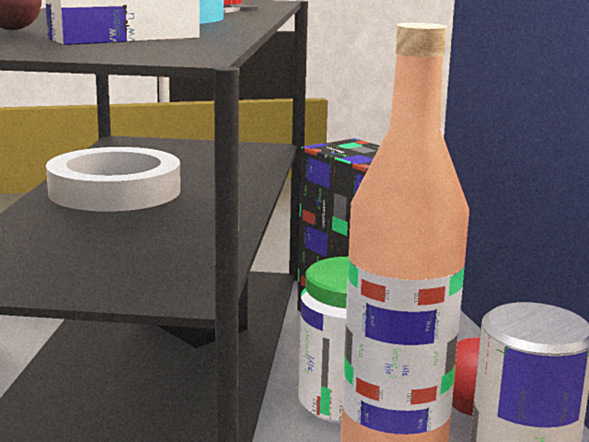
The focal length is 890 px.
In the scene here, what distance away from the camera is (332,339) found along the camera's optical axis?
64.6 cm

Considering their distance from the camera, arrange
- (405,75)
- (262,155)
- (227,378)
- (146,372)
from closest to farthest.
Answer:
(227,378) → (405,75) → (146,372) → (262,155)

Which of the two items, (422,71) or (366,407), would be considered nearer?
(422,71)

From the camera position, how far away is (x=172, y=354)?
762 mm

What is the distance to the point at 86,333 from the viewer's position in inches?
31.31

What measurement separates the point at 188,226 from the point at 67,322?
9.03 inches

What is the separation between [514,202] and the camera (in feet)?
3.872

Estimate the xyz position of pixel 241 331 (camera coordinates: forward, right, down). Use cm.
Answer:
(80.5, -4.8, 10.0)

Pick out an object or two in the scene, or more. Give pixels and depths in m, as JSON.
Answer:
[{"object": "bottle", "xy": [406, 263], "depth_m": 0.549}]

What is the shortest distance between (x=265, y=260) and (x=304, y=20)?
278 mm

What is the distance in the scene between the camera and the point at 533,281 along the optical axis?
1.147 metres

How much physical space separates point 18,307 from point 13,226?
14.5 cm

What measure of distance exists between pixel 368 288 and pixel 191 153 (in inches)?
13.39

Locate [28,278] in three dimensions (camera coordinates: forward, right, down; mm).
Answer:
(549, -164, 36)

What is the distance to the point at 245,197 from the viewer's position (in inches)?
28.37

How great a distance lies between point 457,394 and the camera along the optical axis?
666mm

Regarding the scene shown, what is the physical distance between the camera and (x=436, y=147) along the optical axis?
0.548 metres
